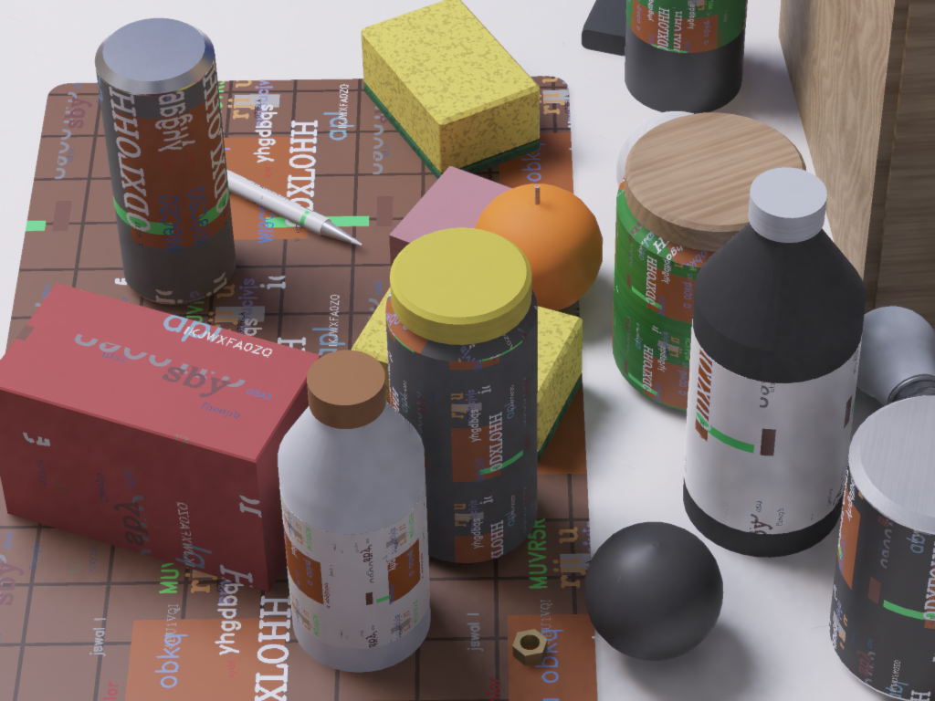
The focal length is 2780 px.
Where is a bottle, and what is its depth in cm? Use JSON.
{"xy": [354, 519], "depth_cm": 107.7}
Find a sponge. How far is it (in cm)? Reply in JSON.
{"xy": [450, 88], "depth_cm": 134.8}
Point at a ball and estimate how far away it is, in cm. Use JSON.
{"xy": [653, 591], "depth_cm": 110.5}
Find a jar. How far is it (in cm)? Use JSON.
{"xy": [468, 386], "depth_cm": 110.2}
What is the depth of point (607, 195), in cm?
135.3
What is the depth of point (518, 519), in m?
1.171
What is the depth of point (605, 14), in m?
1.434
